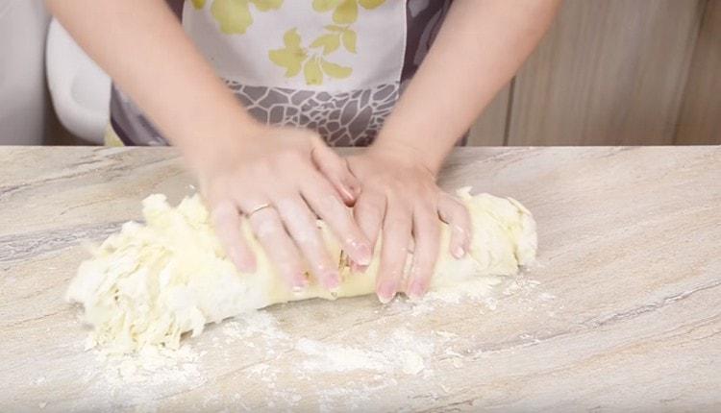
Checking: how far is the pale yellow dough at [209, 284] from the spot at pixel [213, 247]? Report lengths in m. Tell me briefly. 0.04 m
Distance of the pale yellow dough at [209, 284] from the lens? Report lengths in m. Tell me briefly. Around 1.19 m.
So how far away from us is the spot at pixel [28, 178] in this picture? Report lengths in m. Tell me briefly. Roughly 1.36 m from the viewpoint.
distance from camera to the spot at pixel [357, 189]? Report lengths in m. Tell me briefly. 1.27 m or so.
